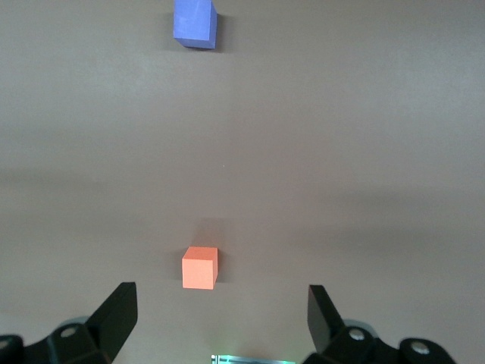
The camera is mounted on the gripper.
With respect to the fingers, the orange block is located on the left.
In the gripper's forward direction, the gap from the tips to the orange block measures 392 mm.
